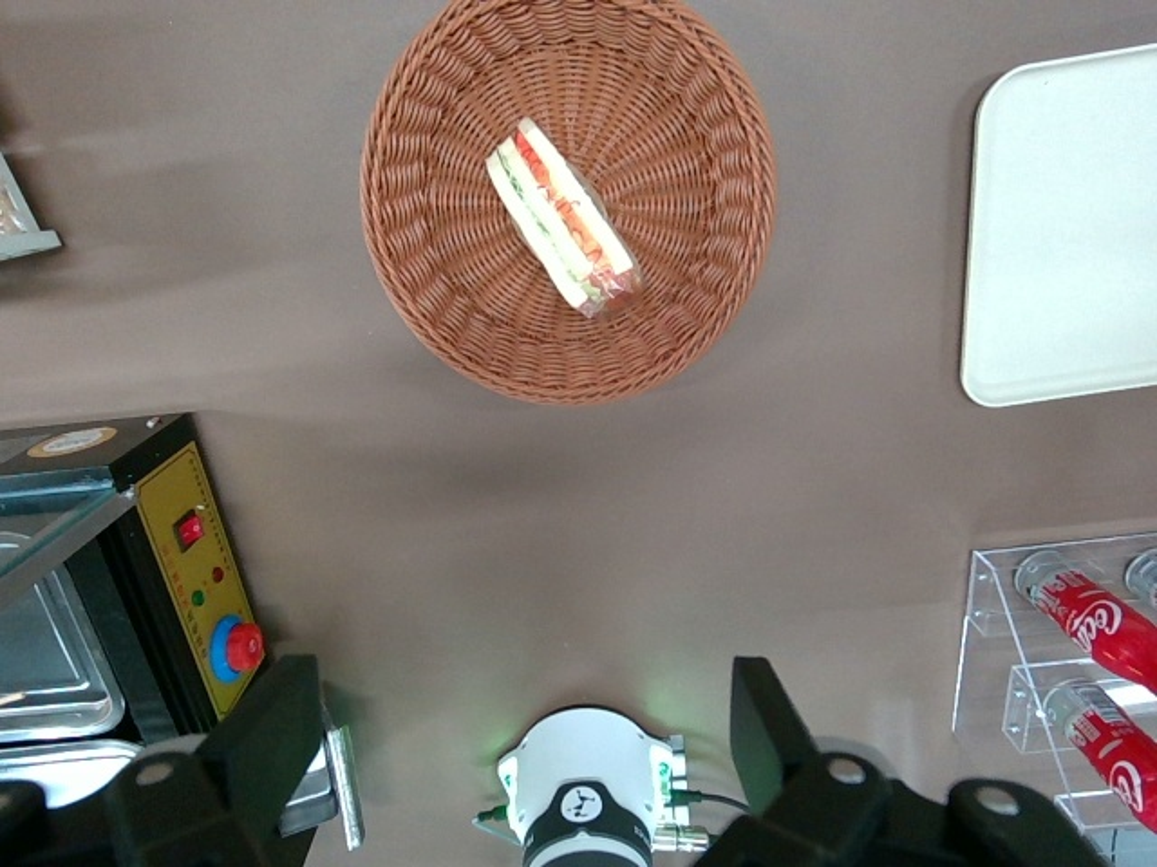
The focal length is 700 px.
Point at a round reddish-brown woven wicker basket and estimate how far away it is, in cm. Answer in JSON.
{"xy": [633, 85], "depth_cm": 50.1}
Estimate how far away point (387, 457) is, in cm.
62.7
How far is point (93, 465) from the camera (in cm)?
49.8
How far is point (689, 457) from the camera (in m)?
0.629
